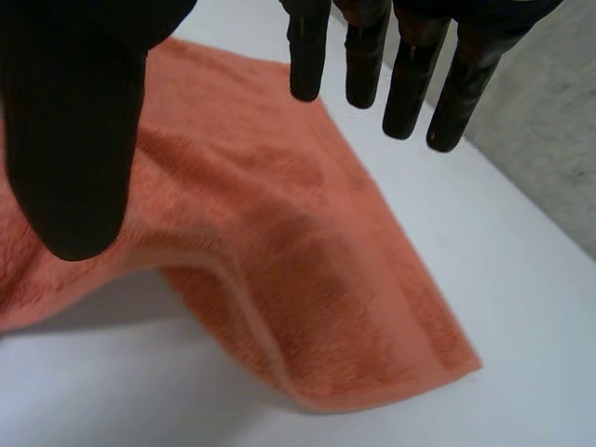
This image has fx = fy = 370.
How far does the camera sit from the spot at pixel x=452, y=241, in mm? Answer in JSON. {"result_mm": 431}
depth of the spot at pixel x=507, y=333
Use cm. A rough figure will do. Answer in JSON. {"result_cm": 38}
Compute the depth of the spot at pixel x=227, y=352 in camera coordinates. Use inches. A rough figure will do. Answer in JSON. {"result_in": 10}
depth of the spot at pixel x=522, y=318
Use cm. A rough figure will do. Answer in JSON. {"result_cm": 40}
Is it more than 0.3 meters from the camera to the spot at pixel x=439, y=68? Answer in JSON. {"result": true}
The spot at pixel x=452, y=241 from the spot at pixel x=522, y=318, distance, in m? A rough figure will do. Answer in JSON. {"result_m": 0.11}
